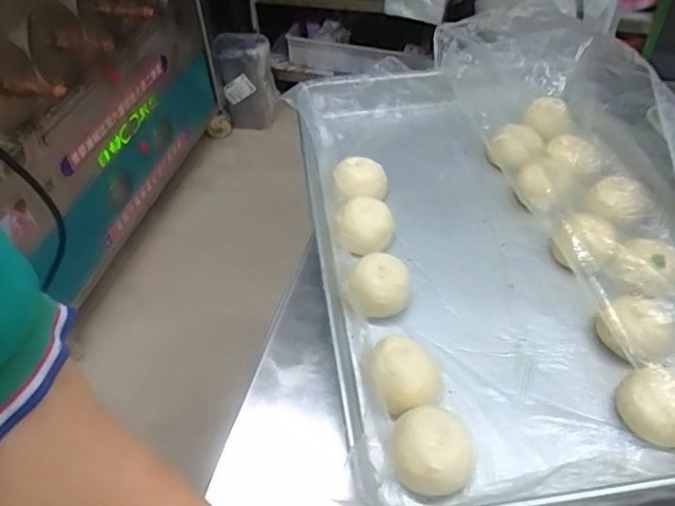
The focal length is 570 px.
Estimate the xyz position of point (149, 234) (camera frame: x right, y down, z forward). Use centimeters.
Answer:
(-67.5, -6.7, 204.5)

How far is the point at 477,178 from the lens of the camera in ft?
2.391

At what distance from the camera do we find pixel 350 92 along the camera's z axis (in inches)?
32.78

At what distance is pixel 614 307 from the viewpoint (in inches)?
21.01

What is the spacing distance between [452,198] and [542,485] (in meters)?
0.364

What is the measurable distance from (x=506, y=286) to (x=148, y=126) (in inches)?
63.36

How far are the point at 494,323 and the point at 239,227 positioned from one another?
1468 millimetres

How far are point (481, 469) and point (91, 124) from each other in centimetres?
150.1

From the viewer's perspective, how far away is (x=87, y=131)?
1612 millimetres

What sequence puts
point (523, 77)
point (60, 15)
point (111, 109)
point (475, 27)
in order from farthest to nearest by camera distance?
point (111, 109), point (60, 15), point (475, 27), point (523, 77)

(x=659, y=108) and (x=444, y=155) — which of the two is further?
(x=444, y=155)

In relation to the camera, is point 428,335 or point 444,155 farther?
point 444,155

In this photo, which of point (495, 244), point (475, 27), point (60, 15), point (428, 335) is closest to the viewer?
point (428, 335)

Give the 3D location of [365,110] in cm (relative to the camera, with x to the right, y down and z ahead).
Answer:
(4.2, -21.3, 84.3)

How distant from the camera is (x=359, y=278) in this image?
1.873 feet

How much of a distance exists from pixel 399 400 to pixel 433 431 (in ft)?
0.152

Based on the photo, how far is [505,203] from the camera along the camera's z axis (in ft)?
2.270

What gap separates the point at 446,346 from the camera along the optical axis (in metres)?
0.555

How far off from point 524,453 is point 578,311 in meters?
0.179

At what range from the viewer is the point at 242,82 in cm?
234.9

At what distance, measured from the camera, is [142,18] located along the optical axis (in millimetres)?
1608

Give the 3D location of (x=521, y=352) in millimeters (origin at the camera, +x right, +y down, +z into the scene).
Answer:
(180, 97, 550)

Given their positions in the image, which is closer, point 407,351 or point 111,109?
point 407,351
